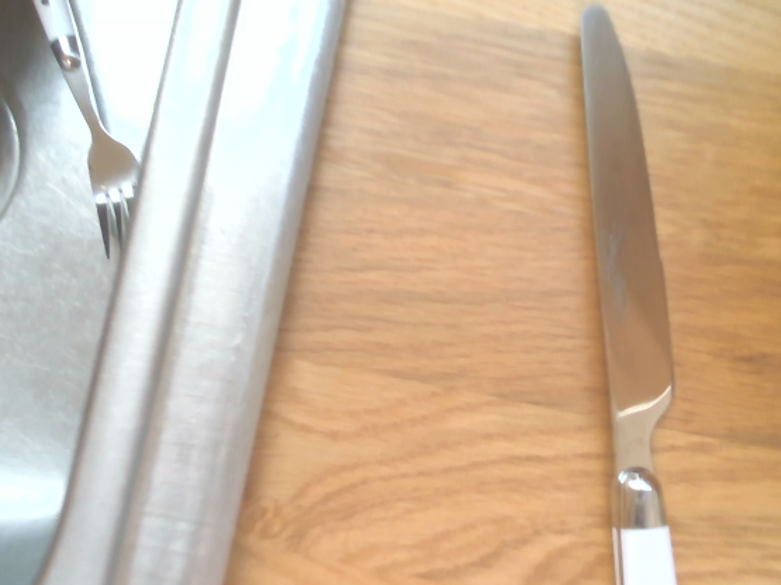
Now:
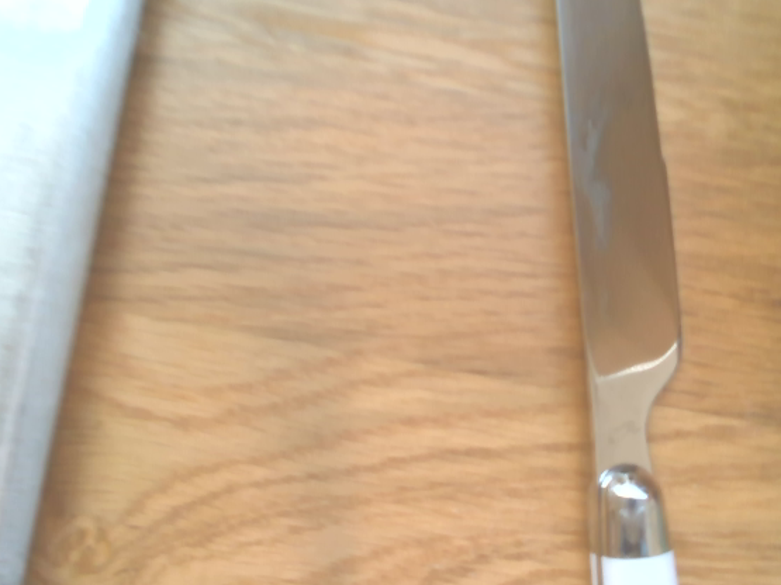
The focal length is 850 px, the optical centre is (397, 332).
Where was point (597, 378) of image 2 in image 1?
[616, 408]
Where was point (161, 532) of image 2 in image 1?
[316, 510]
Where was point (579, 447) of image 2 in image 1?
[604, 456]
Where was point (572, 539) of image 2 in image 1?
[599, 520]
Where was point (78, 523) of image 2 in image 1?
[261, 503]
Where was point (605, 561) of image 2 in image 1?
[622, 531]
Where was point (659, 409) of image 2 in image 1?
[659, 430]
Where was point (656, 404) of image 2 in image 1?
[657, 426]
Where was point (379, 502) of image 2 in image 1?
[466, 492]
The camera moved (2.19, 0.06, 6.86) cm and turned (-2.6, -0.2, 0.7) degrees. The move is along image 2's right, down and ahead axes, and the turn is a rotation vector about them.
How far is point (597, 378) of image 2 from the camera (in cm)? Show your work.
Same point in image 1: (616, 408)
Lens distortion: small
Corrected for the turn = (616, 408) rotated by (2.6, 0.2, -0.7) degrees = (619, 367)
Disparity in x = 619 - 597 = 22 px
Pixels from centre = 619 - 397 = 222 px
Depth = (focal length * move right - pixels from centre * move ahead) / disparity = (850 * 2.19 - 222 * 6.86) / 22 = (1861.5 - 1522.92) / 22 = 338.58 / 22 = 15.4 cm
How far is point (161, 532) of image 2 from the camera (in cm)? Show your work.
Same point in image 1: (316, 510)
Lens distortion: small
Corrected for the turn = (316, 510) rotated by (2.6, 0.2, -0.7) degrees = (322, 471)
Disparity in x = 322 - 161 = 161 px
Pixels from centre = 322 - 397 = -75 px
Depth = (focal length * move right - pixels from centre * move ahead) / disparity = (850 * 2.19 - (-75) * 6.86) / 161 = (1861.5 - (-514.5)) / 161 = 2376 / 161 = 14.8 cm
